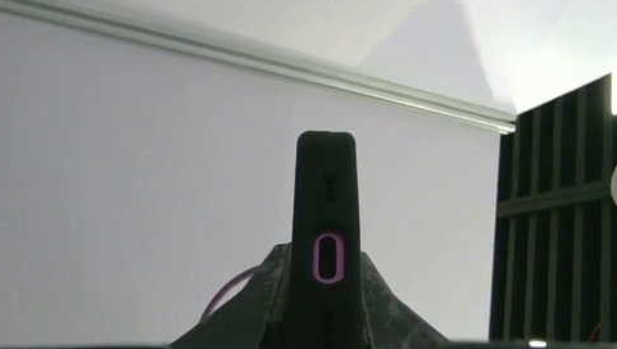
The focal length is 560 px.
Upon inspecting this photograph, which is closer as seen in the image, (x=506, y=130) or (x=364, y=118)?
(x=364, y=118)

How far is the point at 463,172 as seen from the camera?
1069 millimetres

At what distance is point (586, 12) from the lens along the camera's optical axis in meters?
0.72

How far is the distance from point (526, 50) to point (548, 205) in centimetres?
194.6

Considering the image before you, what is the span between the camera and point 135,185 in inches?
34.15

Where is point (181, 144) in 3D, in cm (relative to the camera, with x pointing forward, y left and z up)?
(90.2, 20.4, 4.8)

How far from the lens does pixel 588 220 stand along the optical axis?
7.728ft

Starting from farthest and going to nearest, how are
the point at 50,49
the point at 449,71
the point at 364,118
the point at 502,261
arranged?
1. the point at 502,261
2. the point at 364,118
3. the point at 449,71
4. the point at 50,49

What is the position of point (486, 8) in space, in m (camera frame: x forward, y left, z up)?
(0.744, -0.241, 0.224)

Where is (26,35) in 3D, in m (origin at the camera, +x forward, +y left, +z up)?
(0.853, 0.427, 0.210)

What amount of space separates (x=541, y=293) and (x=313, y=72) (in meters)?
2.07

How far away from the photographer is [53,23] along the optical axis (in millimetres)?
869

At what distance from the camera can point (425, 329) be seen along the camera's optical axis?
0.287 ft

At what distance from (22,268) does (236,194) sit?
0.33m

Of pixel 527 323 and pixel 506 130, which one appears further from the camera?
pixel 527 323

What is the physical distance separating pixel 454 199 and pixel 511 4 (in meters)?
0.42

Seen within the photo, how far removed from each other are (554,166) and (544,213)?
0.769 ft

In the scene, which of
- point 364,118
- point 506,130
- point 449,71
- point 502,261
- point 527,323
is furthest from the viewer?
point 502,261

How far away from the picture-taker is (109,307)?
2.704ft

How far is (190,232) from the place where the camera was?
88.2 cm

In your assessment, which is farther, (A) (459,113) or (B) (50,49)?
(A) (459,113)

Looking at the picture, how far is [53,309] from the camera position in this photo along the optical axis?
0.80m

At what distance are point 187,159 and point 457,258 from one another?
1.725 ft
